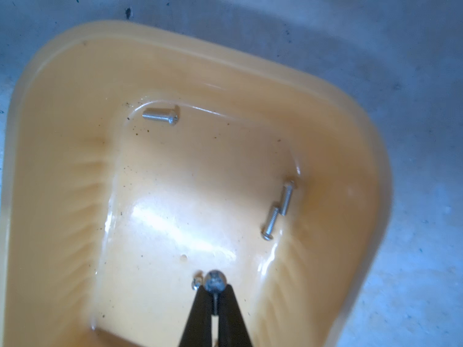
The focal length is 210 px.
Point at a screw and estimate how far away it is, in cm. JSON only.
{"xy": [267, 229], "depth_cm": 15.3}
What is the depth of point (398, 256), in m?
0.151
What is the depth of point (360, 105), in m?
0.135
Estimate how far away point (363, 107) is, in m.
0.135
